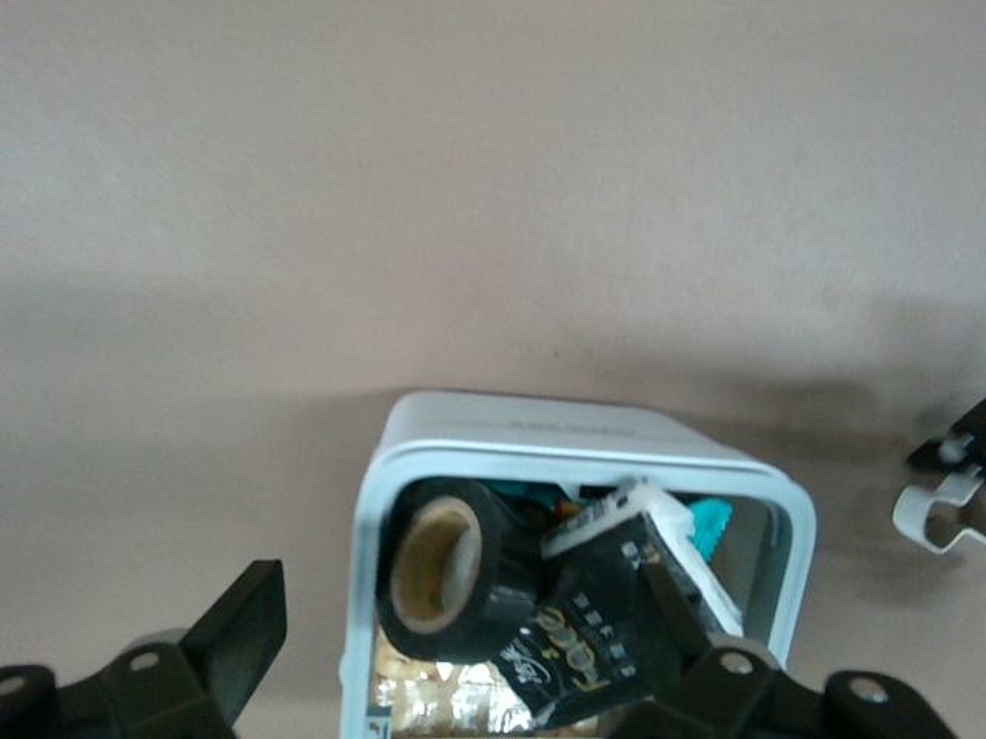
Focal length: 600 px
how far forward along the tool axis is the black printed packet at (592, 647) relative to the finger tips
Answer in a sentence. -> Only counting the approach direction, the black printed packet at (592, 647) is forward of the fingertip plane by 15 millimeters.
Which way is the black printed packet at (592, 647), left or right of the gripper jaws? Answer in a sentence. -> In the photo, the black printed packet at (592, 647) is found to the right of the gripper.
